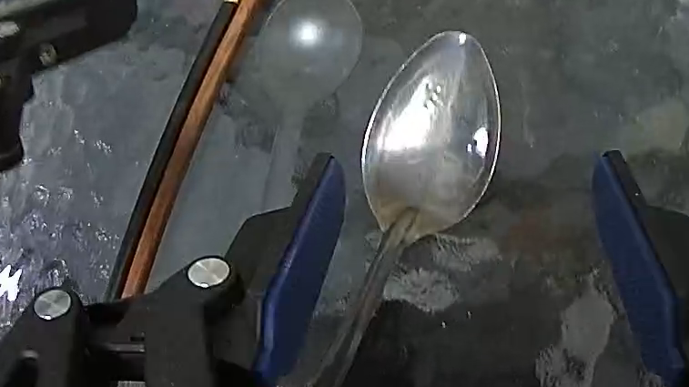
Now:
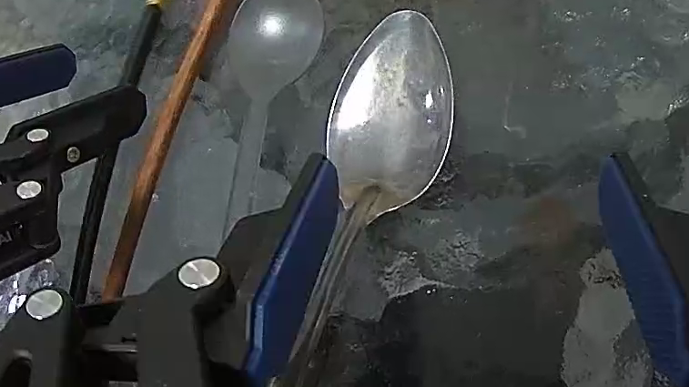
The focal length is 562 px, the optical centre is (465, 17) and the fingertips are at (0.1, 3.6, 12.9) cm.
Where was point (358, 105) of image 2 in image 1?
[399, 125]
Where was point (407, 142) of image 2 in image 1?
[448, 165]
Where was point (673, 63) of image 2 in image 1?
out of view
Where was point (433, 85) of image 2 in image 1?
[478, 110]
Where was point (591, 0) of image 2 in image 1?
[628, 29]
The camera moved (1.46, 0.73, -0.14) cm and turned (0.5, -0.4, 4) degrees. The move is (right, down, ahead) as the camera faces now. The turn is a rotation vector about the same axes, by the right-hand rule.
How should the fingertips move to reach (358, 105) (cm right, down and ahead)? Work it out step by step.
In image 1: (399, 125)
Lens distortion: small
With the camera's turn undone = (399, 125) rotated by (-0.5, 0.4, -4) degrees = (411, 134)
Parallax in x = 411 - 358 = 53 px
Pixels from centre = 411 - 465 = -54 px
Depth = (focal length × move right - pixels from centre × move ahead) / parallax = (562 × 1.46 - (-54) × (-0.14)) / 53 = (820.52 - 7.56) / 53 = 812.96 / 53 = 15.3 cm
Right of the camera = (x - centre x) × depth / focal length = (358 - 465) × 15.3 / 562 = -2.9 cm
Down from the camera = (y - centre y) × depth / focal length = (105 - 17) × 15.3 / 562 = 2.4 cm
Offset = (right, down, depth) - fingertips = (-2.9, 2.4, 15.3) - (0.1, 3.6, 12.9) = (-3.0, -1.2, 2.4) cm
Is that point where the fingertips would close? no
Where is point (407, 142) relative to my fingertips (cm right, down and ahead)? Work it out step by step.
In image 1: (448, 165)
Lens distortion: small
With the camera's turn undone = (448, 165) rotated by (-0.5, 0.4, -4) degrees = (462, 171)
Parallax in x = 462 - 407 = 55 px
Pixels from centre = 462 - 465 = -3 px
Depth = (focal length × move right - pixels from centre × move ahead) / parallax = (562 × 1.46 - (-3) × (-0.14)) / 55 = (820.52 - 0.42) / 55 = 820.1 / 55 = 14.9 cm
Right of the camera = (x - centre x) × depth / focal length = (407 - 465) × 14.9 / 562 = -1.5 cm
Down from the camera = (y - centre y) × depth / focal length = (142 - 17) × 14.9 / 562 = 3.3 cm
Offset = (right, down, depth) - fingertips = (-1.5, 3.3, 14.9) - (0.1, 3.6, 12.9) = (-1.6, -0.3, 2.0) cm
Is that point where the fingertips would close? no
